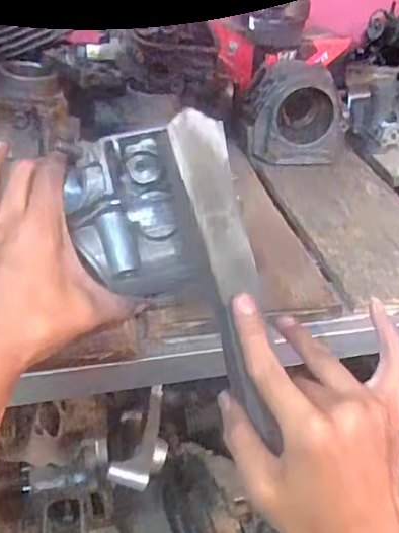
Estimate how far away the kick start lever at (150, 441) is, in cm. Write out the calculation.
Endpoints: (162, 387), (111, 482)
Physical size ≈ 15.3 cm
Size in the image = sqrt((162 - 111)^2 + (482 - 387)^2) = 108 px
Focal length ≈ 590 px
Distance = focal length * physical size / size in the image = 590 * 15.3 / 108 = 83.6 cm
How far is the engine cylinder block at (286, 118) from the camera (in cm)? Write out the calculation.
Endpoints: (292, 59), (292, 165)
Physical size ≈ 13.7 cm
Size in the image = 165 - 59 = 106 px
Distance = focal length * physical size / size in the image = 590 * 13.7 / 106 = 76.3 cm
